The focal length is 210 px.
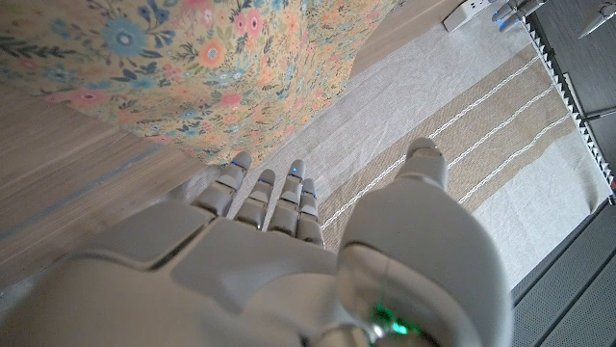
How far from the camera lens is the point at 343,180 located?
2.050ft

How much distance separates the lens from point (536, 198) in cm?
74.0

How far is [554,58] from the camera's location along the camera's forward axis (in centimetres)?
78.7

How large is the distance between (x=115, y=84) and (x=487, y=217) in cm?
91.6

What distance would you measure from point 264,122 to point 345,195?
34.4cm

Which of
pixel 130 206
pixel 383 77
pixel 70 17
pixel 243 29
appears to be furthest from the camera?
pixel 383 77

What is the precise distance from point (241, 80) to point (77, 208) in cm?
34.5

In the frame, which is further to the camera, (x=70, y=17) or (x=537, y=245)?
(x=537, y=245)

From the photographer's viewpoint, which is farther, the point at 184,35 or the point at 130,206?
the point at 130,206

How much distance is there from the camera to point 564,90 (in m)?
0.791

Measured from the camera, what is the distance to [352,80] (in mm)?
652

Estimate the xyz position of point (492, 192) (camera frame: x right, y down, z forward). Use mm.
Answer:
(600, 35, 711)

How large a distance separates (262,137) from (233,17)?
0.275 metres

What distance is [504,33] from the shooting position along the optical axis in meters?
0.765

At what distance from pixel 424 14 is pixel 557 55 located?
2.175ft

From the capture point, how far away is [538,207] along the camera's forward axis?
73.9 centimetres

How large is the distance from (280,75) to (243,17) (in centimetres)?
8.7

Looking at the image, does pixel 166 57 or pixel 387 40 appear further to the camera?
pixel 387 40

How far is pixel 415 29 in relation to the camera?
1.989 ft

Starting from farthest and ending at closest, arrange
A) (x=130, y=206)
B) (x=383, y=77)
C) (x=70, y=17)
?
(x=383, y=77) > (x=130, y=206) > (x=70, y=17)

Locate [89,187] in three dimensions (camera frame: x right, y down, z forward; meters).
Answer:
(-0.305, 0.008, 0.294)

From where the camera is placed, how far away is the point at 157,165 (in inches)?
14.37

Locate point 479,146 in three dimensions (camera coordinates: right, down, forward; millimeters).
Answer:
(559, -104, 712)
